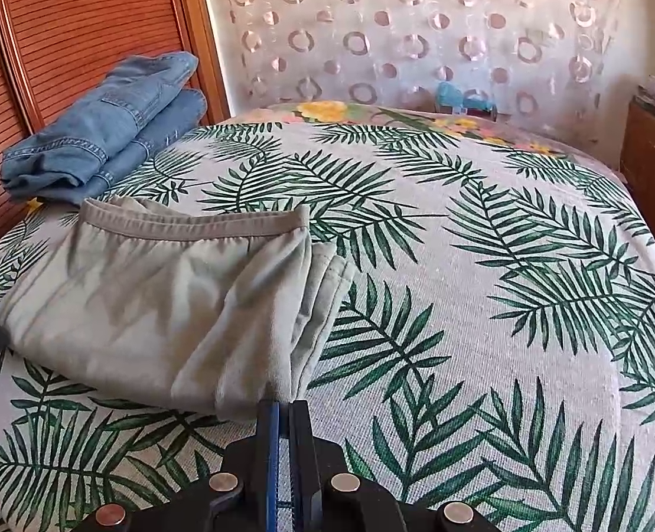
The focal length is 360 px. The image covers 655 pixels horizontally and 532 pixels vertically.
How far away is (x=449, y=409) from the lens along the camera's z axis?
0.473 feet

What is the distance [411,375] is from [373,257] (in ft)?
0.281

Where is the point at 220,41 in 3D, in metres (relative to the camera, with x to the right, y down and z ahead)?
(-0.604, -1.434, 1.955)

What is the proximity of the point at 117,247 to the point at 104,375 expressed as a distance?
10.4 centimetres

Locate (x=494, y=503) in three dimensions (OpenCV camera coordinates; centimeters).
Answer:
(6.7, 8.6, 11.0)

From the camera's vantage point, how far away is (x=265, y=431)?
9.4cm

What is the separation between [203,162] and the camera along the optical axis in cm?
37.8

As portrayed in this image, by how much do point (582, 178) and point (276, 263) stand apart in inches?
13.21

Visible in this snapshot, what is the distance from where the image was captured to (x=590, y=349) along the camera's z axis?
0.160 m

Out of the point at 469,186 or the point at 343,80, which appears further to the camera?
the point at 343,80

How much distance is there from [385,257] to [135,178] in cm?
30.9

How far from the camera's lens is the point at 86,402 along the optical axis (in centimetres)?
15.4

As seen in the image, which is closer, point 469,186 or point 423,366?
point 423,366

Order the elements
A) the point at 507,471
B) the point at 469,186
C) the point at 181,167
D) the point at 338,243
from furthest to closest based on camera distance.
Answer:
the point at 181,167 → the point at 469,186 → the point at 338,243 → the point at 507,471

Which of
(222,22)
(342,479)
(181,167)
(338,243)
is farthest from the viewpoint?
(222,22)

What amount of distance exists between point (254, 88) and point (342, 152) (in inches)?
81.39

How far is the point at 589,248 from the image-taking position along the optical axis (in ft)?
0.744

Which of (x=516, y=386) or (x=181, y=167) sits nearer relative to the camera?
(x=516, y=386)

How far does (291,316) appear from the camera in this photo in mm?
170

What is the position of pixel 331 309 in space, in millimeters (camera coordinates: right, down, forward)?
(2, 22, 189)

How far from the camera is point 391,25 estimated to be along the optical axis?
1642 mm

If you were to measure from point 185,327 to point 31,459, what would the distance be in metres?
0.113

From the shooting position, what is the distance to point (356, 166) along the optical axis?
32.8 centimetres
